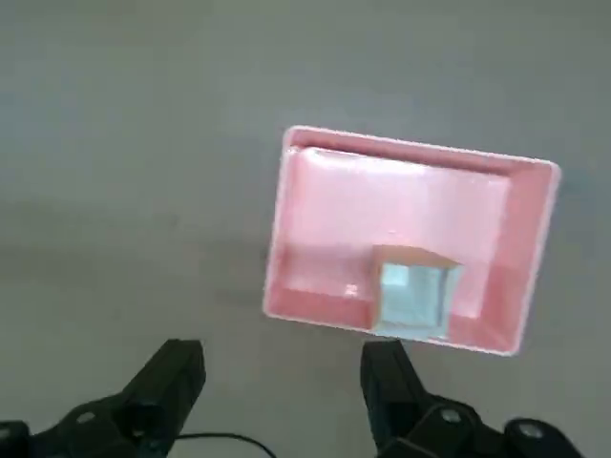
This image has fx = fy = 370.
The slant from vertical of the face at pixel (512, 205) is 4°.
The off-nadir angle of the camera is 8°.
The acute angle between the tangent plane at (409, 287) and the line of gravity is 77°.
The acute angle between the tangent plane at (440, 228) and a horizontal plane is 0°.
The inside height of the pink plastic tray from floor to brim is 9.8 centimeters.
